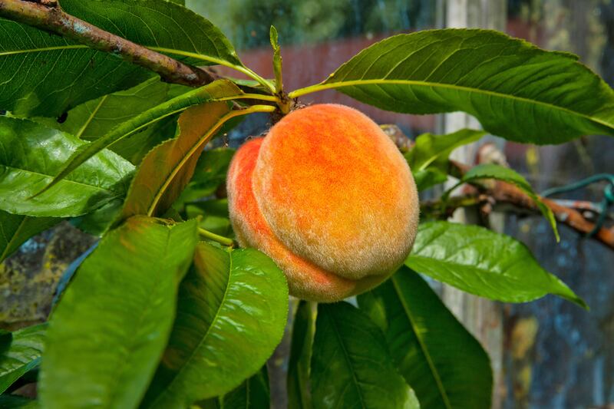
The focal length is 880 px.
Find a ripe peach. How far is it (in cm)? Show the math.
Position in the image: (325, 201)
Endpoints: (269, 132), (387, 276)
Span in pixels = sqrt((387 - 269)**2 + (276 - 132)**2) = 186 px
Real span ~ 7.0 cm
Depth = focal length * real span / span in pixels = 880 * 7.0 / 186 = 33.1 cm
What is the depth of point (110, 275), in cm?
26.4
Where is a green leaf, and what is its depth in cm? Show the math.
Position in the image: (145, 121)
Endpoints: (42, 190), (228, 81)
Span in pixels = sqrt((228 - 42)**2 + (190 - 81)**2) = 216 px
Real span ~ 7.3 cm
Depth = focal length * real span / span in pixels = 880 * 7.3 / 216 = 29.7 cm
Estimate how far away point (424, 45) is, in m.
0.362
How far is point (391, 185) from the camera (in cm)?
33.0
